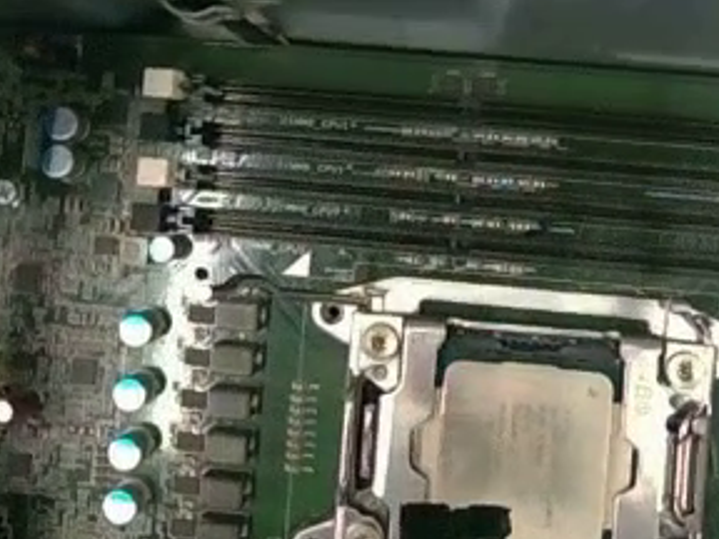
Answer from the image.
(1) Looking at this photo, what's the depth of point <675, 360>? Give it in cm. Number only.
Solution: 22.4
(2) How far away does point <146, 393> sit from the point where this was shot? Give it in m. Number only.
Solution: 0.235
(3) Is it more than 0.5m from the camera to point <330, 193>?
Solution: no
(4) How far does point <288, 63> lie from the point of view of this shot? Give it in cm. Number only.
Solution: 23.3
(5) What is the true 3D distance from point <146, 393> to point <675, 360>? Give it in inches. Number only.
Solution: 4.8
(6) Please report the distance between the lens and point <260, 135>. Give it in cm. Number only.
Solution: 23.4
